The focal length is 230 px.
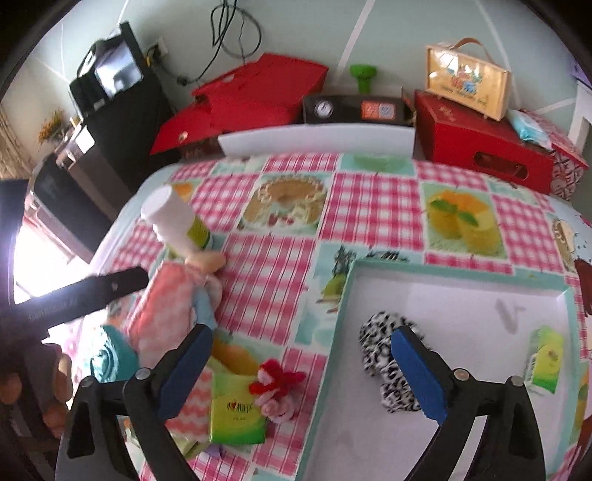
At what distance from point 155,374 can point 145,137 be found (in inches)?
30.86

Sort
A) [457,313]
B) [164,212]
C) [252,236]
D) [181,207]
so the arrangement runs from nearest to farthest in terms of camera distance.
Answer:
[457,313]
[164,212]
[181,207]
[252,236]

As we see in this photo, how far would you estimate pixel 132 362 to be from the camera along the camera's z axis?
5.57 inches

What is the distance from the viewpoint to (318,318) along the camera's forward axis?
21.0 centimetres

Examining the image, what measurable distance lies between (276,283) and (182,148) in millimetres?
671

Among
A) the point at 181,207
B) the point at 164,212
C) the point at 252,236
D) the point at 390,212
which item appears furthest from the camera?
the point at 252,236

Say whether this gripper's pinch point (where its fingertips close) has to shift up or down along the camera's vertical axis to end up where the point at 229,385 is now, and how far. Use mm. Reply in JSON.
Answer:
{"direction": "down", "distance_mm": 62}

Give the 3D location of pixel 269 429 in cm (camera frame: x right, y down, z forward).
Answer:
(-2.7, 15.1, 16.0)

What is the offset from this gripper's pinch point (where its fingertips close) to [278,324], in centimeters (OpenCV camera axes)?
(-2.3, 2.6, 8.6)

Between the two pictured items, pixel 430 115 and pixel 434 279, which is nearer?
pixel 434 279

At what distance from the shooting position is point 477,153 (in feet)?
0.986

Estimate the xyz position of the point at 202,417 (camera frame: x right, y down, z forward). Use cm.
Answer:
(-8.4, 13.4, 14.8)

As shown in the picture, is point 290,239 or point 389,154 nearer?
point 290,239

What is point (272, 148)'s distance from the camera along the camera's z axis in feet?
1.375

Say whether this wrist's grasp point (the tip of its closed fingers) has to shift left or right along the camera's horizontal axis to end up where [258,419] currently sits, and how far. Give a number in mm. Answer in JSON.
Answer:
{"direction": "left", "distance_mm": 35}

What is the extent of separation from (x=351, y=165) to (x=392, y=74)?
414 millimetres

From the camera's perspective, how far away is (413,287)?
202 millimetres

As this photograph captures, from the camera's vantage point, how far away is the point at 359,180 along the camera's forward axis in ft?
0.977

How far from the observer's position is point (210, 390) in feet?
0.536

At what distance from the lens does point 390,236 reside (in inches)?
9.50

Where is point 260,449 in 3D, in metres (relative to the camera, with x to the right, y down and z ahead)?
(-0.036, 0.171, 0.150)

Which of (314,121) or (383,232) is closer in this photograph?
(383,232)

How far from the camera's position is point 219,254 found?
0.853 feet

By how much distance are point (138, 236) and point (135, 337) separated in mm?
266

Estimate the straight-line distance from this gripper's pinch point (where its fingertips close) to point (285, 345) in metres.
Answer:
0.086

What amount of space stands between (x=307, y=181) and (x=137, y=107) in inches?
26.50

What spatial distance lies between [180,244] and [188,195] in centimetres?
17.5
